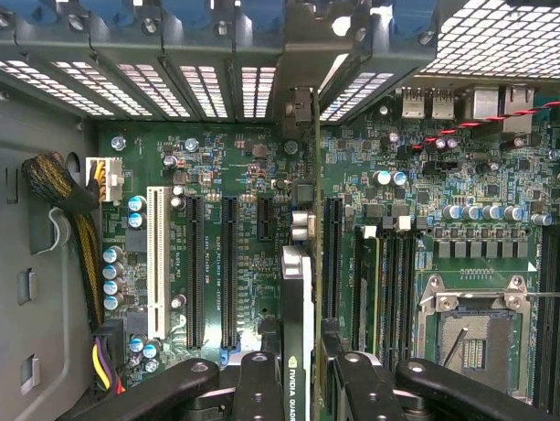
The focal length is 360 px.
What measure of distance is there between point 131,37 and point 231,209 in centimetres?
12.3

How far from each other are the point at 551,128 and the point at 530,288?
104mm

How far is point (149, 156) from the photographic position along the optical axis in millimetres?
210

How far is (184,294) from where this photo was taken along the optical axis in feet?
0.703

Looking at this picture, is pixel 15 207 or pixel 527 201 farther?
pixel 527 201

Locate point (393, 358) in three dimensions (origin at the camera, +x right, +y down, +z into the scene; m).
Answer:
(0.071, 0.093, 0.224)

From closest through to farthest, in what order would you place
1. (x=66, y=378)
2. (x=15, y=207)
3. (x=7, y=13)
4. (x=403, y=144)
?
(x=7, y=13), (x=15, y=207), (x=66, y=378), (x=403, y=144)

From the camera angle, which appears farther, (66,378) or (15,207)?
(66,378)

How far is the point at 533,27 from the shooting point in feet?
0.433

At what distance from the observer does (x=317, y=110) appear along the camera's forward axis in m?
0.148

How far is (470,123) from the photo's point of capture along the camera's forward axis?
182 mm

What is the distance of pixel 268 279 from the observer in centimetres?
21.9

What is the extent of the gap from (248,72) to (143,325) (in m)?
0.160

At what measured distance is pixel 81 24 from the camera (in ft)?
0.326

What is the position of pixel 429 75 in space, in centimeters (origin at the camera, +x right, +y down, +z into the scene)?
(7.7, -6.9, 18.4)

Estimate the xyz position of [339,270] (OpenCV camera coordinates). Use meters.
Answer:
(0.036, 0.036, 0.219)

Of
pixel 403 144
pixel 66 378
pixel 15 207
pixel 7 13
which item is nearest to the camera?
pixel 7 13

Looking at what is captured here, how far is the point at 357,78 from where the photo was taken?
12.7 cm

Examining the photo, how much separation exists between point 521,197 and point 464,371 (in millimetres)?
118

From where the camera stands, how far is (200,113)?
0.189m

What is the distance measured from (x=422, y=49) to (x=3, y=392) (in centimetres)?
19.5

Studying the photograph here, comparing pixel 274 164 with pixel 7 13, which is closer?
pixel 7 13

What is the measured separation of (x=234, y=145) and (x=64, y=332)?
0.135 m
